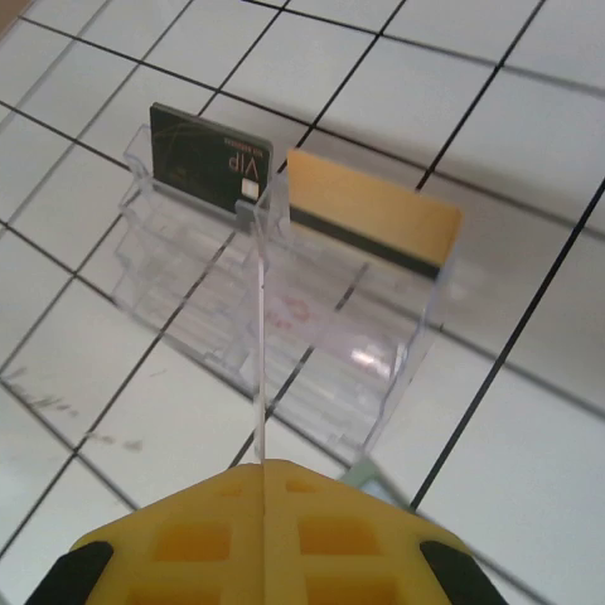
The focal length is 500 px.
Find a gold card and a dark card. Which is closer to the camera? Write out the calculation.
Gold card: pixel (373, 226), depth ≈ 23.8 cm
Dark card: pixel (206, 165), depth ≈ 28.0 cm
Comparison: 23.8 < 28.0
Answer: gold card
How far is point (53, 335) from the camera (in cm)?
38.5
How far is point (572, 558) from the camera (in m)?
0.246
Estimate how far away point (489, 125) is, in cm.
34.5
